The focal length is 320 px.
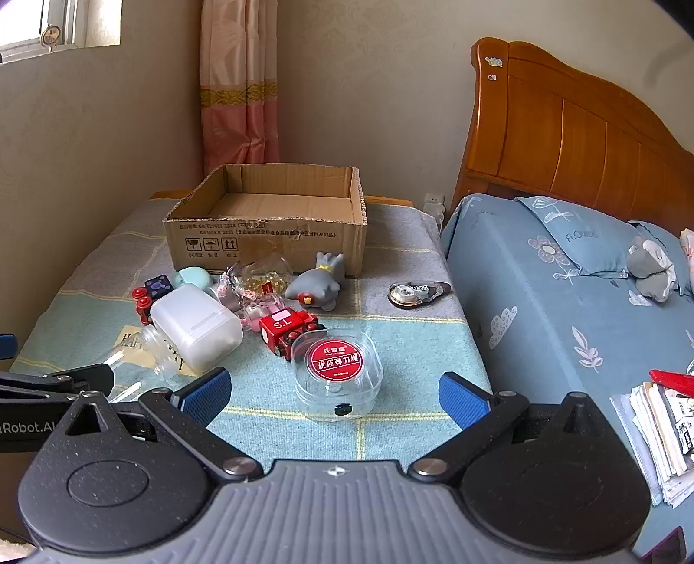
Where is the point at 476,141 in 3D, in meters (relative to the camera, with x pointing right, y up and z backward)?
(0.479, 0.531, -0.937)

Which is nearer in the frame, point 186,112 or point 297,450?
point 297,450

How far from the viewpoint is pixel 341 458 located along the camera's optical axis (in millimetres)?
237

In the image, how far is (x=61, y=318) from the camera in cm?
31.1

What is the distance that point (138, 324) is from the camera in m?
0.326

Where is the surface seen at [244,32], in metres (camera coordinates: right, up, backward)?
(-0.242, 0.704, -0.617)

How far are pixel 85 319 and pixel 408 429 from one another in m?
0.393

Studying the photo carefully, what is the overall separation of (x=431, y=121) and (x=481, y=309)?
0.742 m

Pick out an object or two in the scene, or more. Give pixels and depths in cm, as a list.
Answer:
- white square container (195,326): 27.7 cm
- wooden headboard (564,126): 86.4 cm
- red label (336,373): 25.4 cm
- empty open cardboard box (269,226): 36.3 cm
- correction tape dispenser (417,293): 39.0 cm
- red toy train (289,330): 30.5 cm

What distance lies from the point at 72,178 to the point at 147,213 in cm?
17.4

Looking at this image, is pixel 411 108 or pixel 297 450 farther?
pixel 411 108

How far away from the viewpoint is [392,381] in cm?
30.0

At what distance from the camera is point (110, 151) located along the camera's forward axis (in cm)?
48.9

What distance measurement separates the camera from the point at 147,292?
0.330 m

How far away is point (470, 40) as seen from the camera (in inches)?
32.71

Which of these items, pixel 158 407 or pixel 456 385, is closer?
pixel 158 407

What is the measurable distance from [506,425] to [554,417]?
15 millimetres

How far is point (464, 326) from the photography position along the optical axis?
1.201 ft
